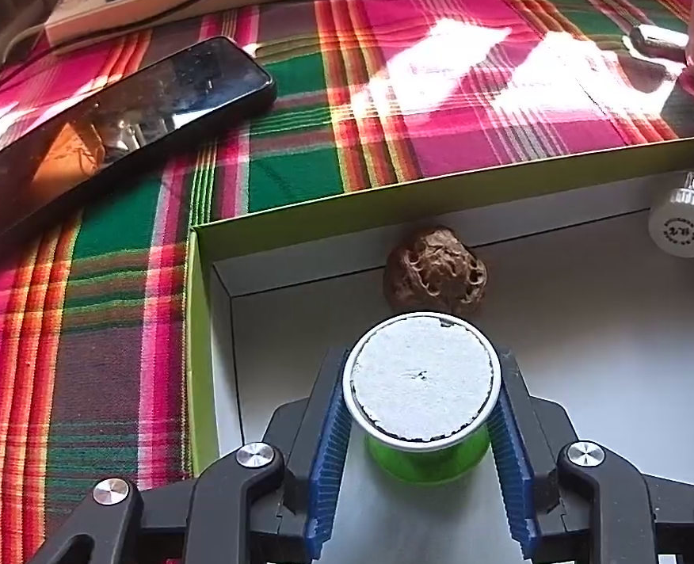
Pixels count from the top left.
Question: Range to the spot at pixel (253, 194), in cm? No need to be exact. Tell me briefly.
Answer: 18 cm or so.

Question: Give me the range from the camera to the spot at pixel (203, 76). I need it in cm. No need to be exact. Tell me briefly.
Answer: The camera is 21 cm from the spot at pixel (203, 76).

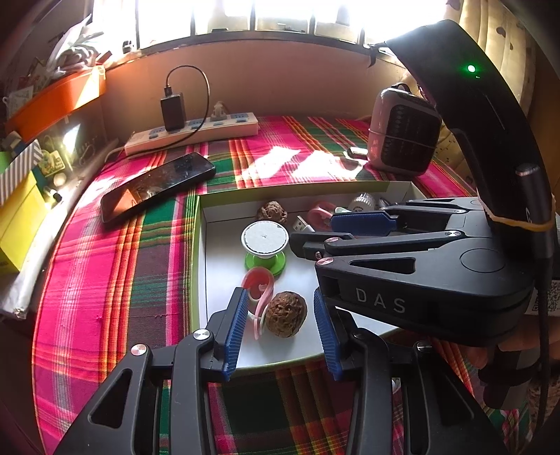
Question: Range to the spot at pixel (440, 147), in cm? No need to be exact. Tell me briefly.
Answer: 55 cm or so.

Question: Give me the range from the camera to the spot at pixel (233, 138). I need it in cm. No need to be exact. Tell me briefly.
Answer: The camera is 35 cm from the spot at pixel (233, 138).

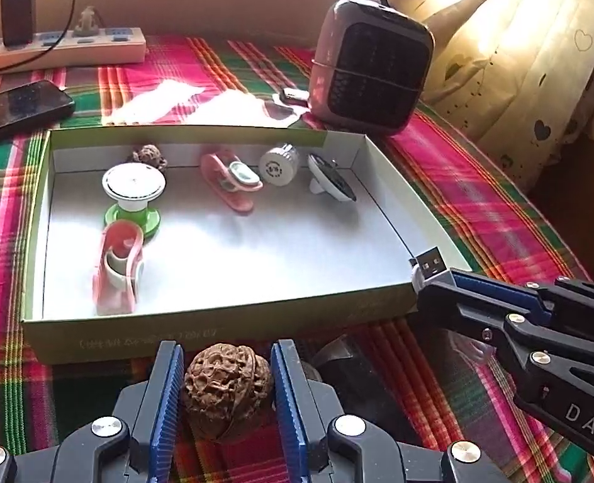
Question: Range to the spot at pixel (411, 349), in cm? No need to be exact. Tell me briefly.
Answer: 22 cm or so.

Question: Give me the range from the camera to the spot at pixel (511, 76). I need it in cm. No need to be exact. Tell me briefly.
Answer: The camera is 68 cm from the spot at pixel (511, 76).

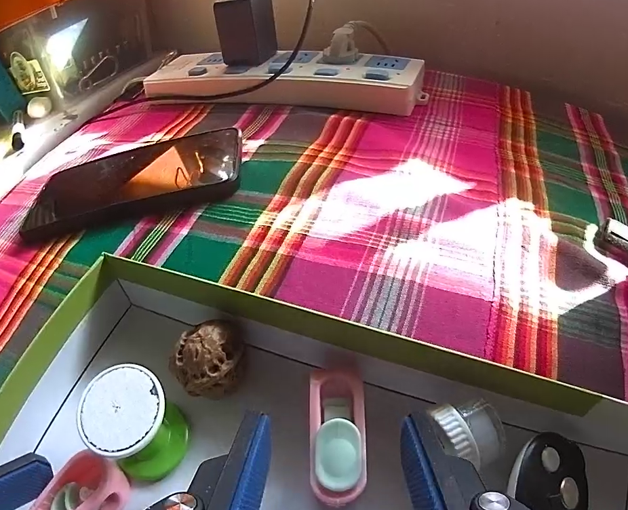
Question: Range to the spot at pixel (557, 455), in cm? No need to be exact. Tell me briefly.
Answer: 11 cm or so.

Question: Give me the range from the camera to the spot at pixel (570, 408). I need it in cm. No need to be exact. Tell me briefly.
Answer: The camera is 11 cm from the spot at pixel (570, 408).

